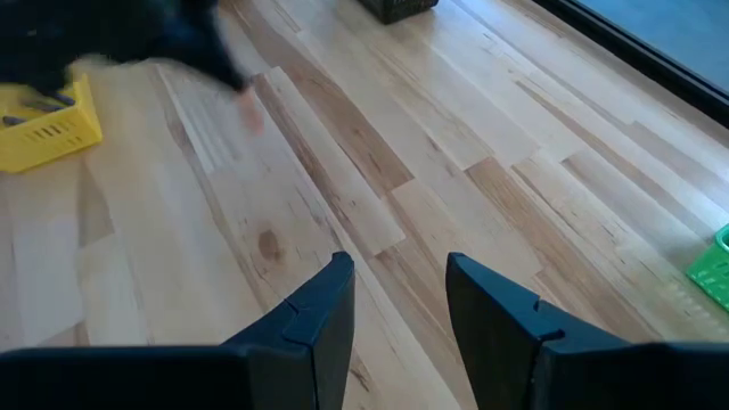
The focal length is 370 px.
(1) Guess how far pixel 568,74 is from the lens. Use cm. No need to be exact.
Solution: 44 cm.
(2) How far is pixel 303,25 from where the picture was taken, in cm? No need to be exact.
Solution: 50 cm.
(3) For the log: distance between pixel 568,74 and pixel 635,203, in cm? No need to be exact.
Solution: 18 cm.
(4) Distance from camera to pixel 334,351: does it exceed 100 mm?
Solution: No.
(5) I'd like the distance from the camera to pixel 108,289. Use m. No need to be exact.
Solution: 0.31 m.
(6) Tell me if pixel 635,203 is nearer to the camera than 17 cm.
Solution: No.
